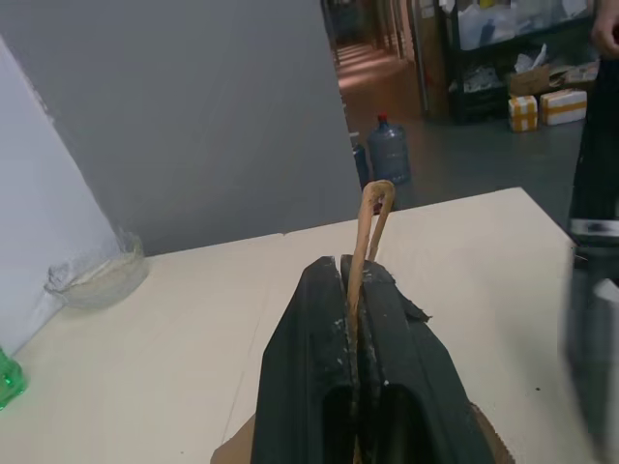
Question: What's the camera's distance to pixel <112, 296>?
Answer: 613 millimetres.

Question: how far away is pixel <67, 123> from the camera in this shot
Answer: 706 millimetres.

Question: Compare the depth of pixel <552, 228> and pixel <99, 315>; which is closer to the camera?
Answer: Pixel <552, 228>.

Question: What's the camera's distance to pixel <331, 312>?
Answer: 69 millimetres.

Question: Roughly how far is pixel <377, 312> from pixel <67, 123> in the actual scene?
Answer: 819 millimetres.

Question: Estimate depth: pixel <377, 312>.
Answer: 70 millimetres.

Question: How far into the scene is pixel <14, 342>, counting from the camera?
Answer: 568 millimetres.

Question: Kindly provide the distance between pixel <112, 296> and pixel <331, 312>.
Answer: 639 millimetres.

